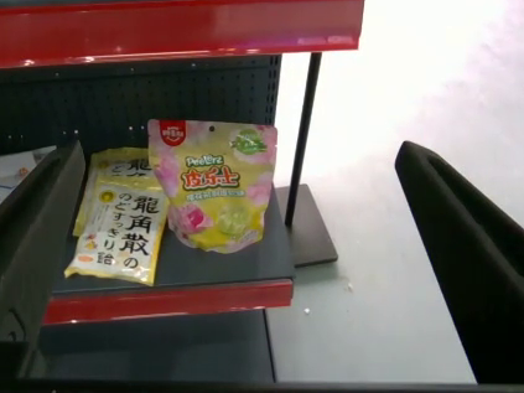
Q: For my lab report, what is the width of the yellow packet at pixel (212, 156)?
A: Width-wise, the yellow packet at pixel (212, 156) comes in at 15.2 cm.
